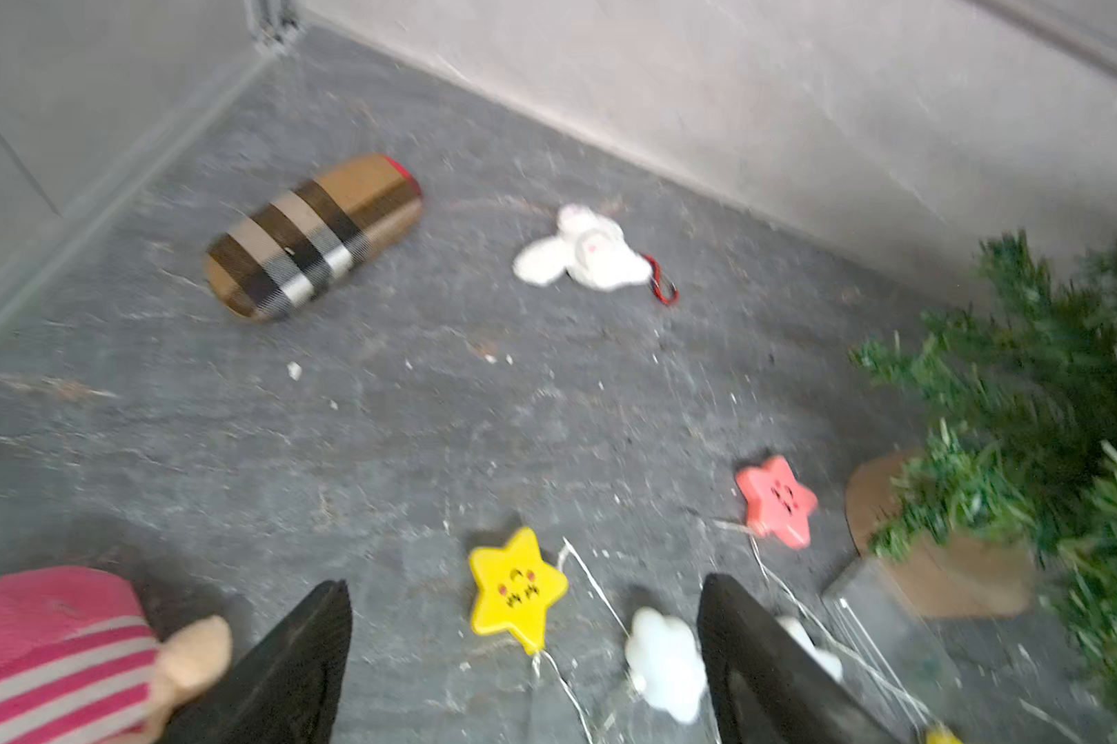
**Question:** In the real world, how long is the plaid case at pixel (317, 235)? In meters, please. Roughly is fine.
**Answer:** 0.16 m

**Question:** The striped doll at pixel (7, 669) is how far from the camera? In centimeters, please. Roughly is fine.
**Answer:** 16 cm

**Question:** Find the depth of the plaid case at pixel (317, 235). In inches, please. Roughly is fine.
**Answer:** 12 in

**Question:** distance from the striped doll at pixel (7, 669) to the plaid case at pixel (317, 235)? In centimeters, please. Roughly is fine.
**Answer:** 23 cm

